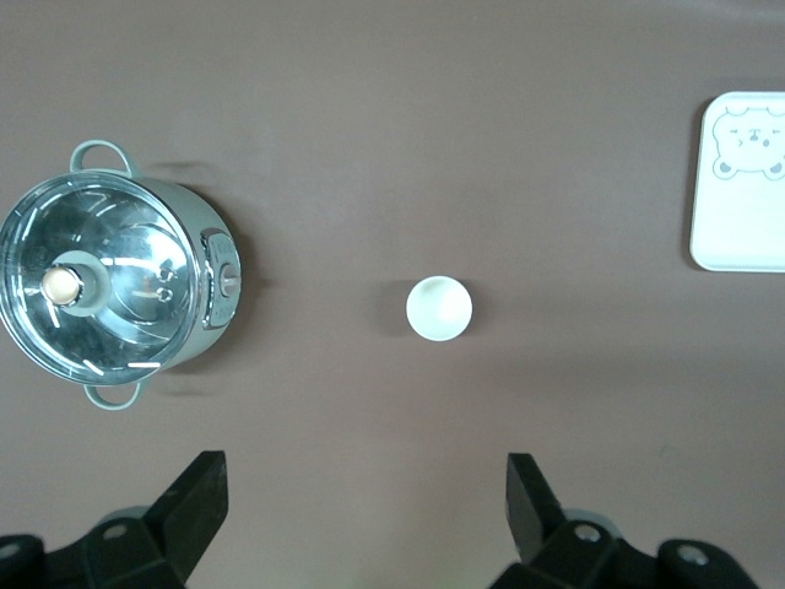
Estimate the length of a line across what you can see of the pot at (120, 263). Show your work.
Real size ≈ 26.6 cm
Opposite edges: (31, 357), (194, 194)
Apparent size = √((194 − 31)² + (357 − 194)²) = 231 px
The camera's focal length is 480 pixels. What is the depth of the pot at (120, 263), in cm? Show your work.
Distance = focal length × real size / apparent size = 480 × 26.6 / 231 = 55.3 cm
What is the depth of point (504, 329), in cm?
64.5
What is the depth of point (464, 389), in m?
0.66
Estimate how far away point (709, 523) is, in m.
0.66
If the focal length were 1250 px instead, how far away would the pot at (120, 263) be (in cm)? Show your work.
Distance = focal length × real size / apparent size = 1250 × 26.6 / 231 = 143.9 cm
